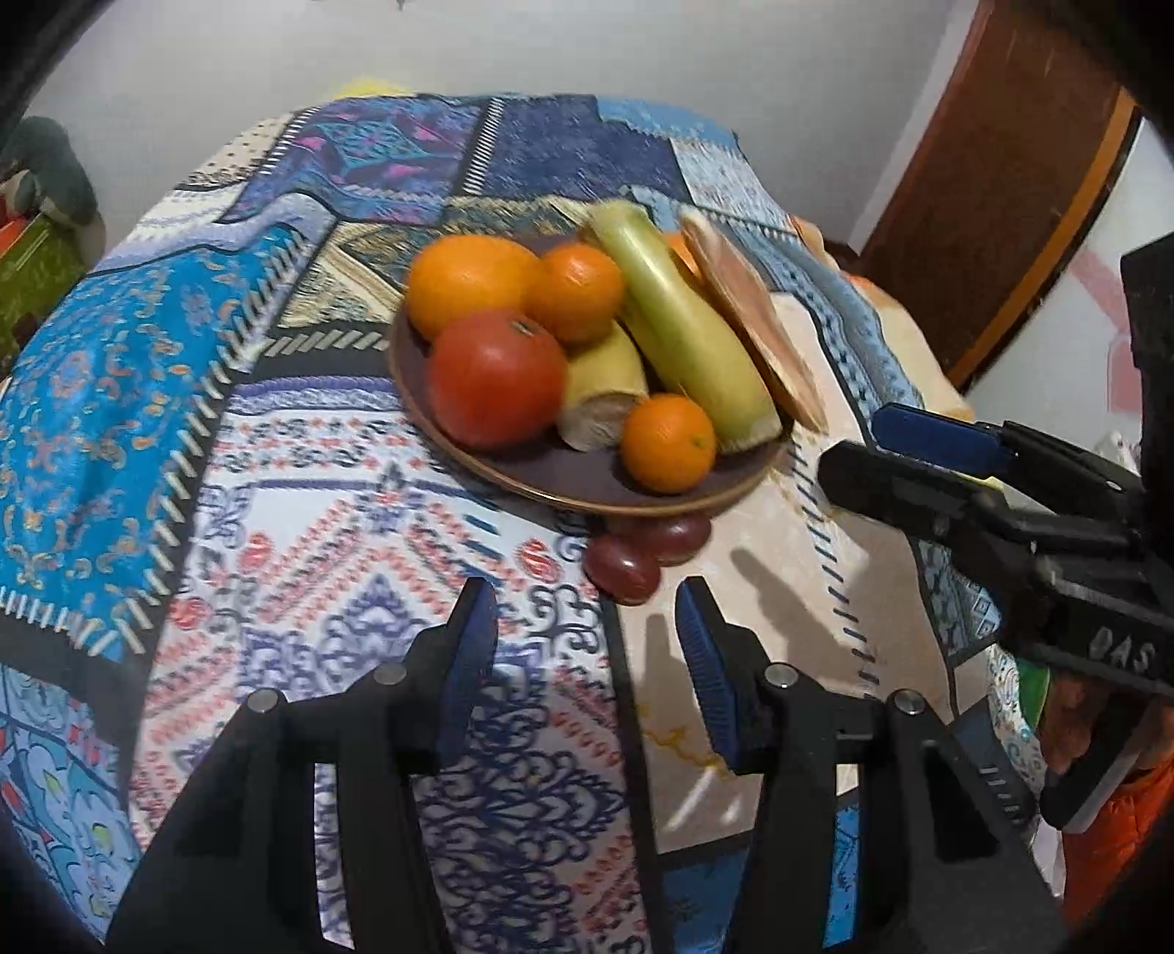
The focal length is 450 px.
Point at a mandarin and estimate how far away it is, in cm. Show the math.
Location: (668, 441)
Edges: (626, 417), (709, 472)
Apparent size = √((709 - 626)² + (472 - 417)²) = 100 px
Real size ≈ 3.4 cm
Depth = focal length · real size / apparent size = 450 · 3.4 / 100 = 15.3 cm
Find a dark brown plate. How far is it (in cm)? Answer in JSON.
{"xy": [558, 500], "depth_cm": 14.3}
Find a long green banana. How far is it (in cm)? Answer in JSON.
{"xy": [683, 323], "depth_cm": 15.7}
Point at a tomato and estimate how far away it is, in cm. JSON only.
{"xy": [496, 379], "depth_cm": 13.1}
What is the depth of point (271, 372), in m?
0.169
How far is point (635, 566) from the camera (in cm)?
14.5
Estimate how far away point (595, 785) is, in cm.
11.2
